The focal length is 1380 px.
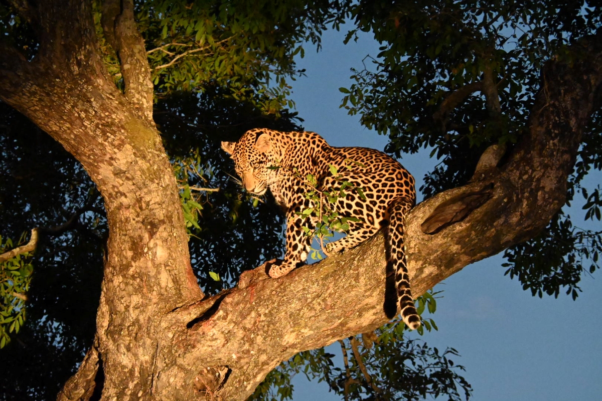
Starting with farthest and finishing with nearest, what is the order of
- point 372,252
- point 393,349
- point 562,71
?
point 393,349 → point 562,71 → point 372,252

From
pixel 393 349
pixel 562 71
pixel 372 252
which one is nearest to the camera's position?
pixel 372 252

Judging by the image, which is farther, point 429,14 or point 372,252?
point 429,14

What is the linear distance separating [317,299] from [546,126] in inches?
106

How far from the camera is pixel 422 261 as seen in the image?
401 inches

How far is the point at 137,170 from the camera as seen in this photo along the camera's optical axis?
37.5ft

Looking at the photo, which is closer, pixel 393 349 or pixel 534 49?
pixel 534 49

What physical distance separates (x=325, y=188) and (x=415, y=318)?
8.68 feet

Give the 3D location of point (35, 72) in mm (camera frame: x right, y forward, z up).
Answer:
(-2168, 11250, 1046)

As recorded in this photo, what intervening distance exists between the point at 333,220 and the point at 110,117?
2230mm

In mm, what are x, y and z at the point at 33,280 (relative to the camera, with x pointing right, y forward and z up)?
(-3261, 16828, -977)

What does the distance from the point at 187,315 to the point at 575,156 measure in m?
3.56

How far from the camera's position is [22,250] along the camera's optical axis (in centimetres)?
1444

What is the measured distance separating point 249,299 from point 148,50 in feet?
23.5

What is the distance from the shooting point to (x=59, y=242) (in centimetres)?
1927

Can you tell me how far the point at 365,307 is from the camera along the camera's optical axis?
1033 centimetres

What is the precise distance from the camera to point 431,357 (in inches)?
665

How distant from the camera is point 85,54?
11.7 metres

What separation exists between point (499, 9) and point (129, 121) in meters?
3.75

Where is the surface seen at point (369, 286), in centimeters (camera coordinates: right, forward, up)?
(51, 1022, -64)

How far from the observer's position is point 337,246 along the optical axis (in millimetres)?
11891

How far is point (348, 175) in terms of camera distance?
11930mm

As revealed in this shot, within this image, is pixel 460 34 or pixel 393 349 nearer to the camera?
pixel 460 34
